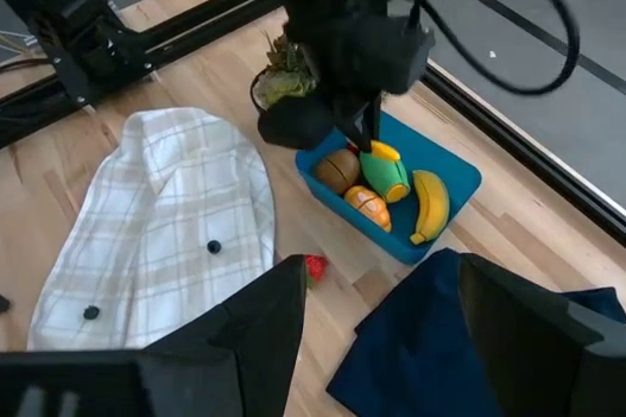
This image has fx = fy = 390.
> Suppose someone pokes the yellow toy banana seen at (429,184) so it slides right in the picture; does it go toward the centre or away from the centre of the frame?
Away from the centre.
> To put the yellow toy banana at the image centre by sliding the object itself, should it move left or right?
Left.
> If a pan meant to centre the navy cloth seen at (410,370) went the wrong way, which edge of the view would the navy cloth seen at (410,370) drift toward, left or right?
Right.
